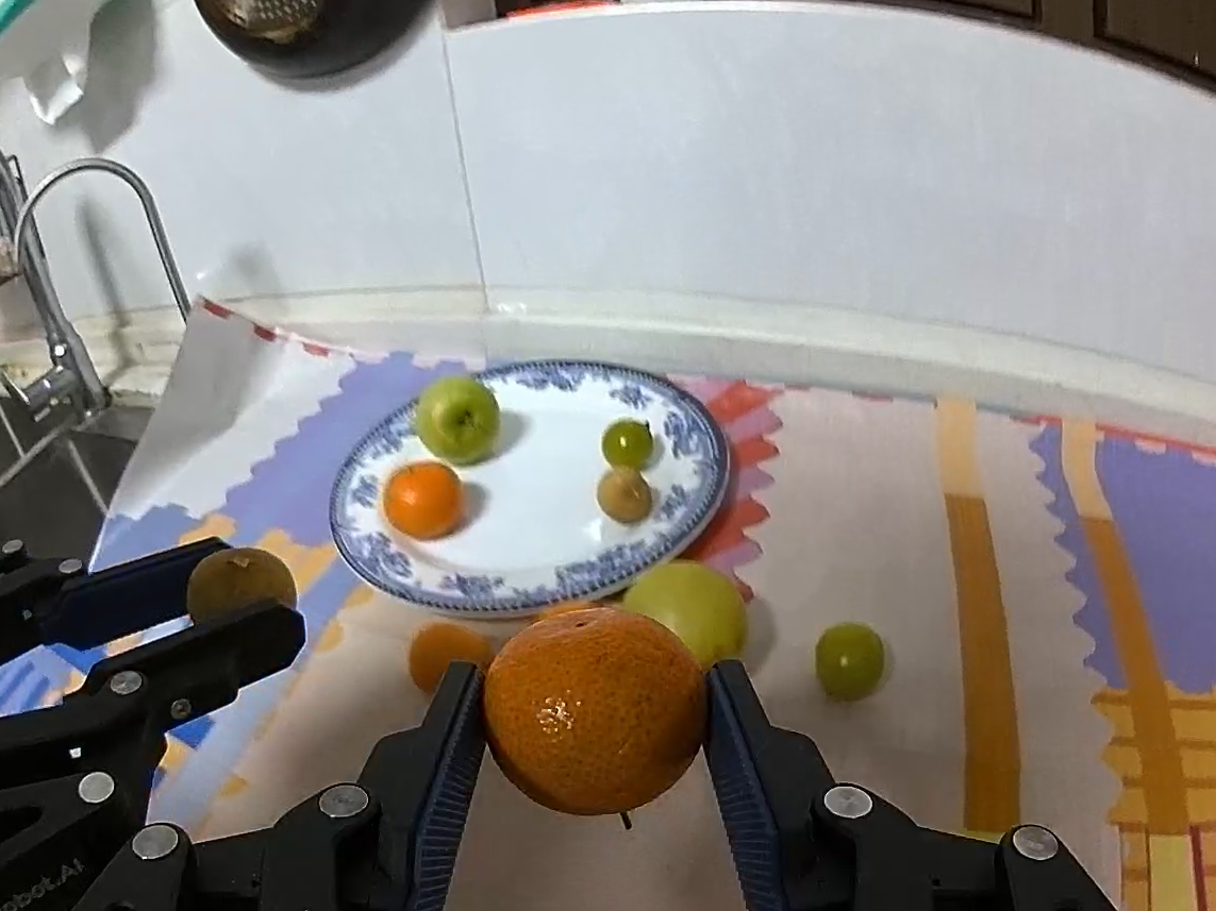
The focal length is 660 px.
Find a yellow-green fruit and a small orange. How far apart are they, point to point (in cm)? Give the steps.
Yellow-green fruit: pixel (687, 596), depth ~ 23.2 cm
Small orange: pixel (421, 495), depth ~ 31.5 cm
Offset in the image plane ~ 12.4 cm
Depth offset = 31.5 - 23.2 = 8.3 cm
Distance = sqrt(offset in the image plane**2 + depth offset**2) = sqrt(12.4**2 + 8.3**2) = 14.9 cm
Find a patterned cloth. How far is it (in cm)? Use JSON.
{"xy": [1148, 650], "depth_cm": 22.2}
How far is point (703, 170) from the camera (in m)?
0.344
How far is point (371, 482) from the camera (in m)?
0.362
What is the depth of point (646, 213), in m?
0.373
